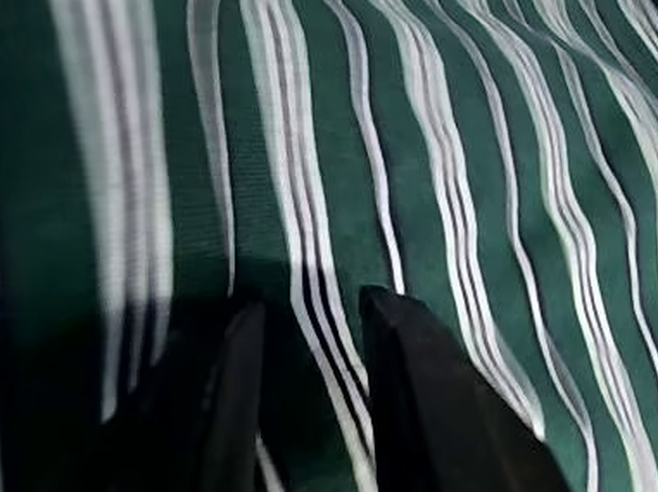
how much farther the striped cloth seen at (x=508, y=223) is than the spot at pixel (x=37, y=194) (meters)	0.061
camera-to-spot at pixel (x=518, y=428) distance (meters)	0.067
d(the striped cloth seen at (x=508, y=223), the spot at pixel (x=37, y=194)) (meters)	0.114
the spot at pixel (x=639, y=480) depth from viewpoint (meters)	0.157
